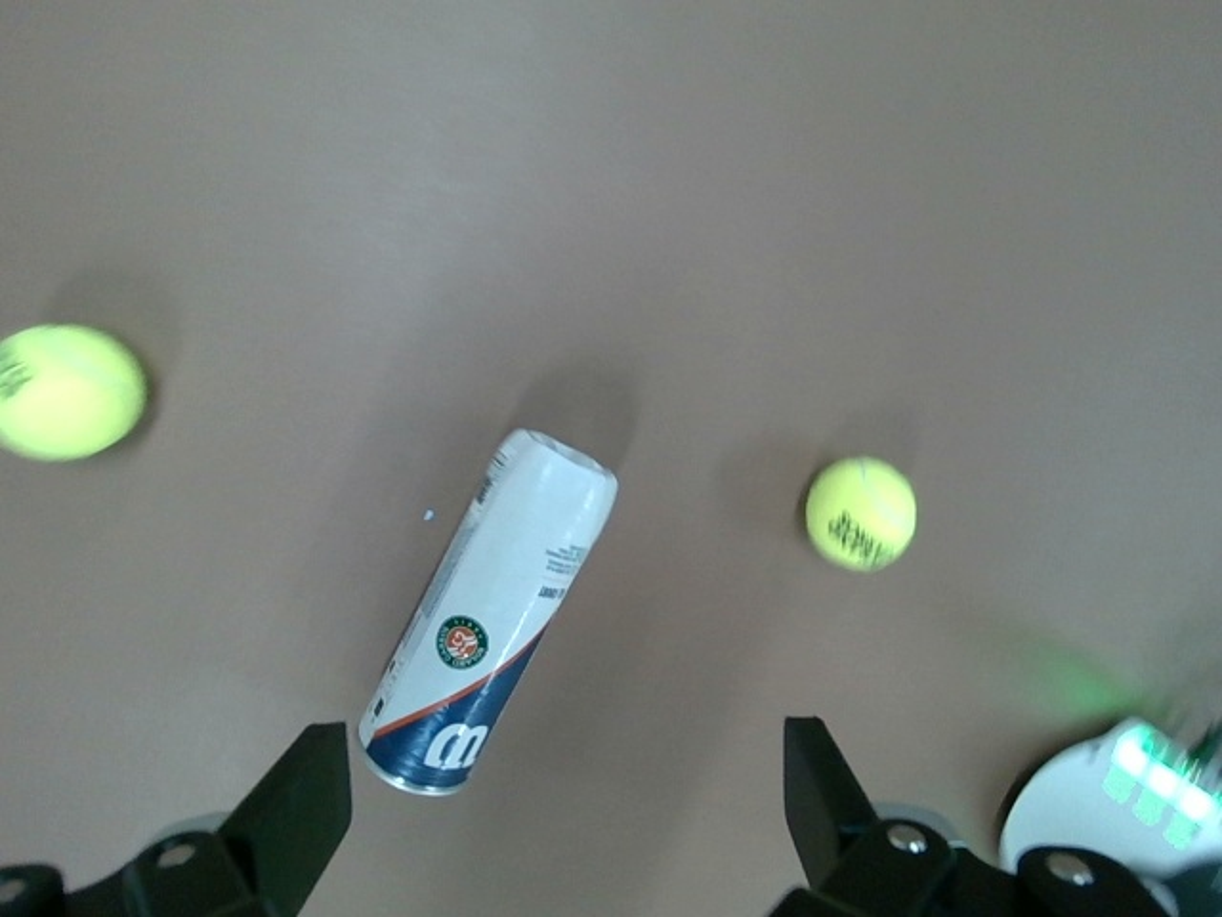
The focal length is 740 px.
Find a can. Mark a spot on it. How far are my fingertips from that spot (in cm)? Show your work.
Where the fingertips would meet: at (566, 730), depth ~ 16.4 cm
Can: at (531, 524), depth ~ 40.4 cm
Forward = object depth - fingertip depth = 40.4 - 16.4 = 24.0 cm
Right of the fingertips ~ -3.5 cm
Down from the fingertips ~ -2.5 cm
Straight-line distance = sqrt(forward**2 + right**2 + down**2) = sqrt(24.0**2 + (-3.5)**2 + (-2.5)**2) = 24.4 cm
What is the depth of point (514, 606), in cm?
41.0
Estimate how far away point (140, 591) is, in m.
0.439
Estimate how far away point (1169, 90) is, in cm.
49.6
